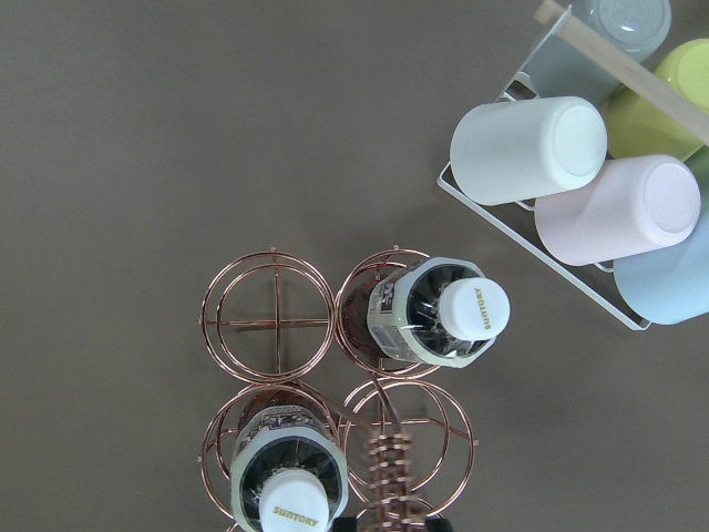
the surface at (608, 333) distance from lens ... 0.467 metres
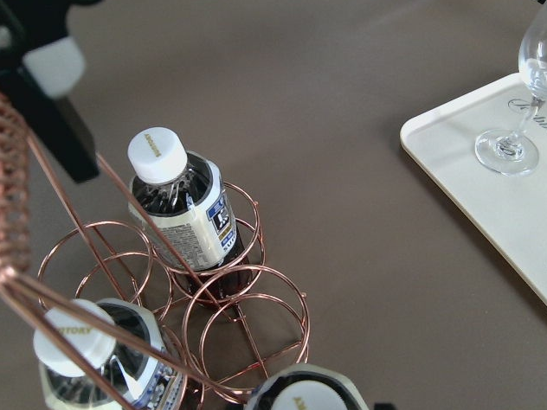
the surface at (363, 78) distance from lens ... 0.553 metres
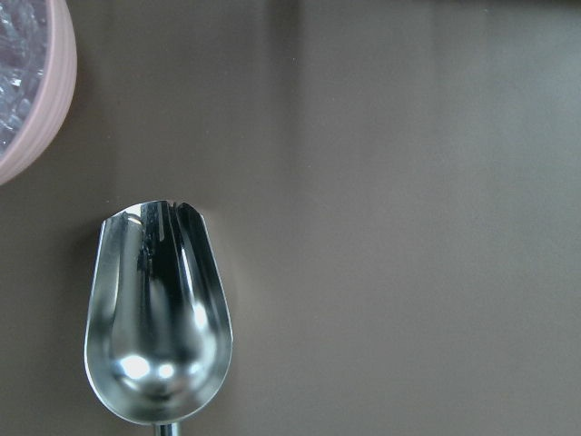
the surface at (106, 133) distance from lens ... 0.305 metres
